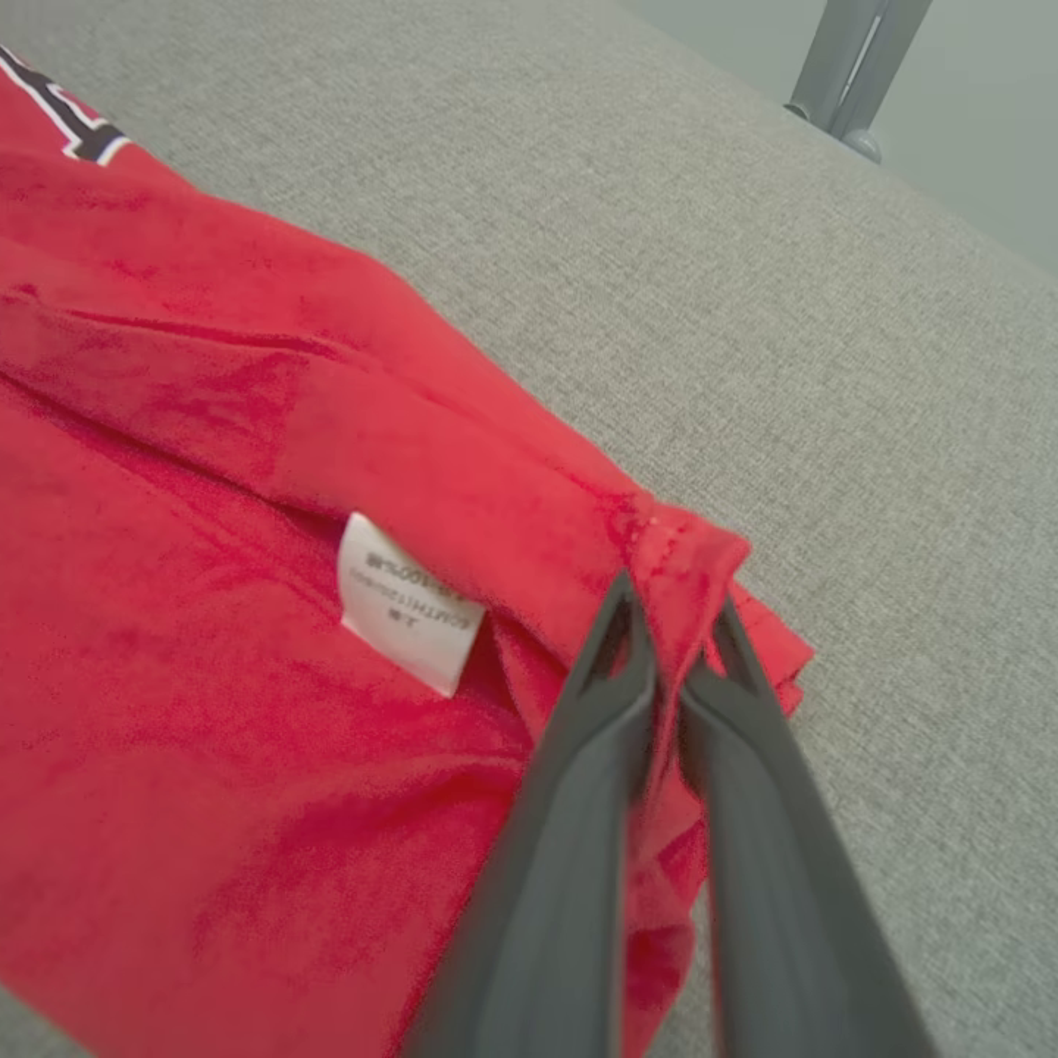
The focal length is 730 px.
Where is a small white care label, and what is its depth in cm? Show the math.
Location: (413, 619)
Endpoints: (338, 559), (466, 657)
Size in the image = sqrt((466 - 338)**2 + (657 - 559)**2) = 161 px
Real size ~ 2.9 cm
Depth = focal length * real size / size in the image = 730 * 2.9 / 161 = 13.1 cm
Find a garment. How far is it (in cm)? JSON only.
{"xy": [74, 391], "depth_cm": 14.9}
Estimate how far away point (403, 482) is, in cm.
13.0
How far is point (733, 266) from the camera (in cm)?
24.1
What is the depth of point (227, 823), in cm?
11.7
